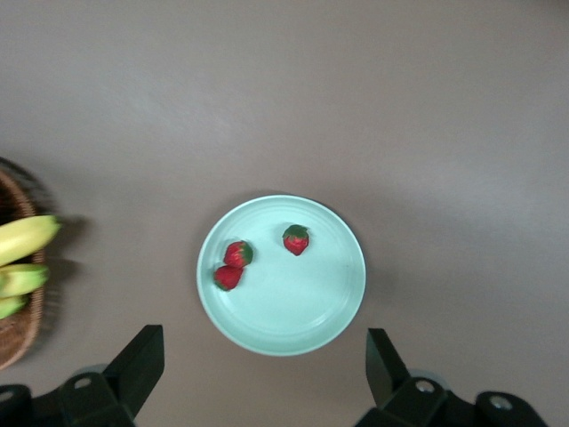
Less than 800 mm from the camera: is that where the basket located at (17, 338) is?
Yep
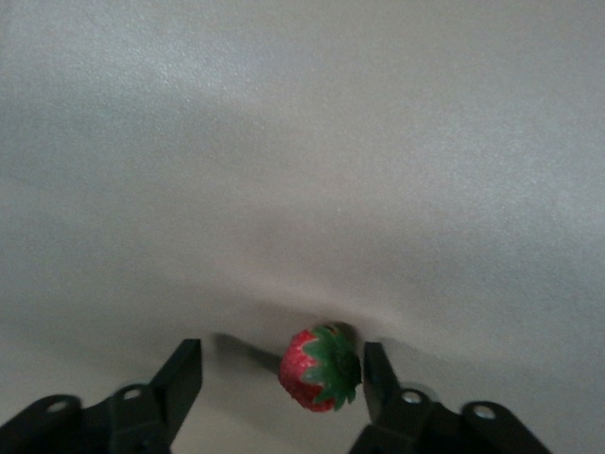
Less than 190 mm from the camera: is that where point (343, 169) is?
Yep
